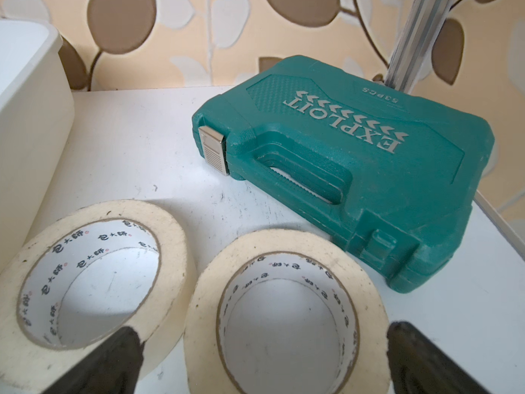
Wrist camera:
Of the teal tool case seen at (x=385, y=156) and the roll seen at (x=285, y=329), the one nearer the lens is the roll.
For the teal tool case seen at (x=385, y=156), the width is 23.5 centimeters.
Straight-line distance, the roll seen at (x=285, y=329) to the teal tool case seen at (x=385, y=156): 15.1 centimeters.
